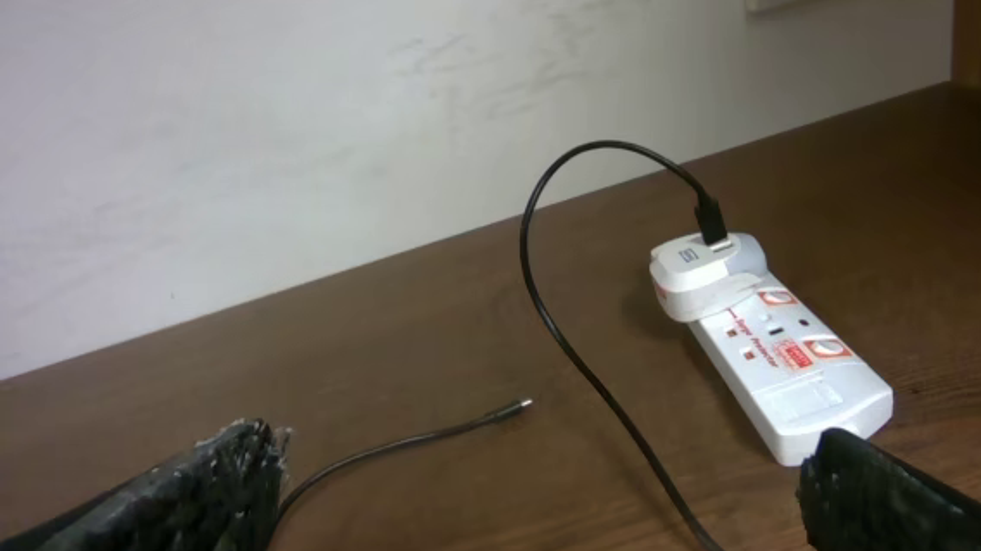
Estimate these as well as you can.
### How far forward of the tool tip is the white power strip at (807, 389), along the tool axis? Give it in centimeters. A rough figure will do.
About 16 cm, forward only.

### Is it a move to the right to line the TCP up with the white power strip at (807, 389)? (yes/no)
Yes.

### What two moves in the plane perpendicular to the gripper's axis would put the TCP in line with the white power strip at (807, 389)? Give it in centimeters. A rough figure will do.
It's 13 cm to the right and 11 cm down.

